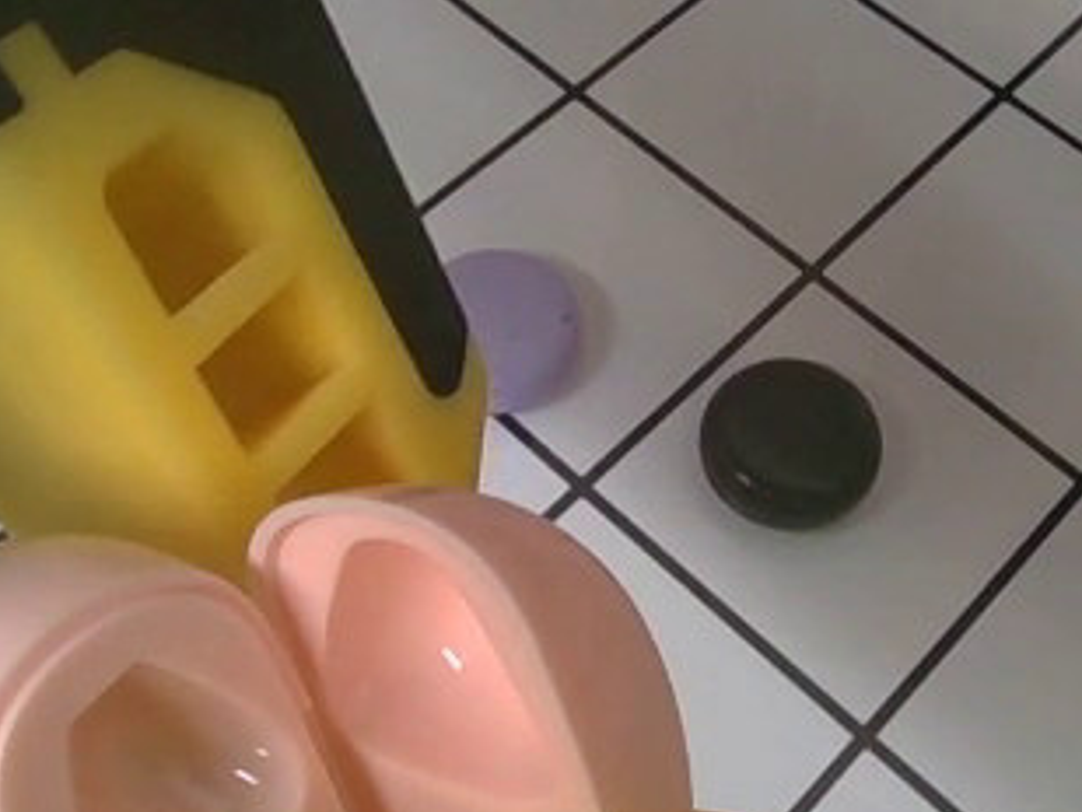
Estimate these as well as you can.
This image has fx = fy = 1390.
Which appears later when sweeping across the photo from right to left, the purple disc at (516, 299) or the black round disc at (789, 432)? Answer: the purple disc
To widen the gap between the black round disc at (789, 432) and the purple disc at (516, 299) by moving only the purple disc at (516, 299), should it be shoved right or left in the image? Answer: left
To set a sponge in the opposite half of the image from the part of the pink charging case at (120, 782), should the robot put it in the left or right half? Answer: right
